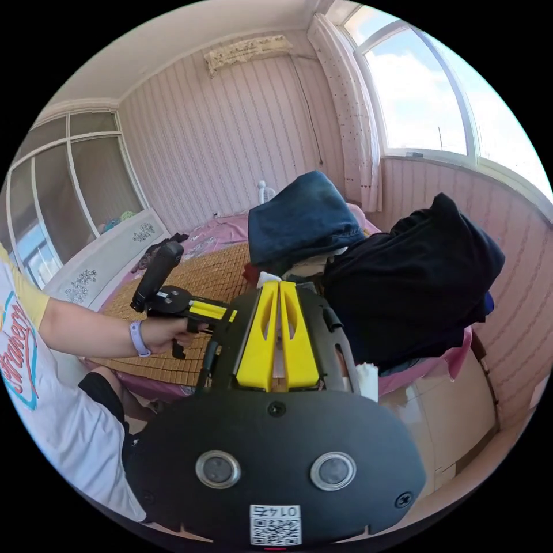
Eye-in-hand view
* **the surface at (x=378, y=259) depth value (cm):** 25.7
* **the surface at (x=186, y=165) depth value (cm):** 155.7
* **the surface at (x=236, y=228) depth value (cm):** 133.9
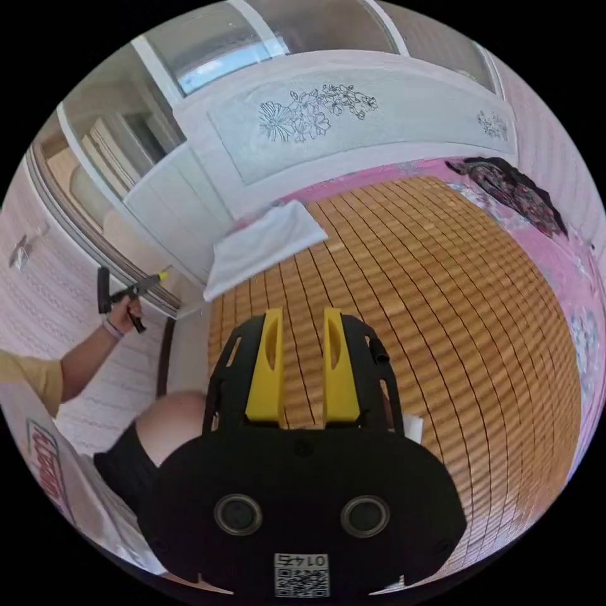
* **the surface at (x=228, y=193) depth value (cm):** 55.7
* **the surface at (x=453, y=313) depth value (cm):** 24.2
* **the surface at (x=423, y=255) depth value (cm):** 31.4
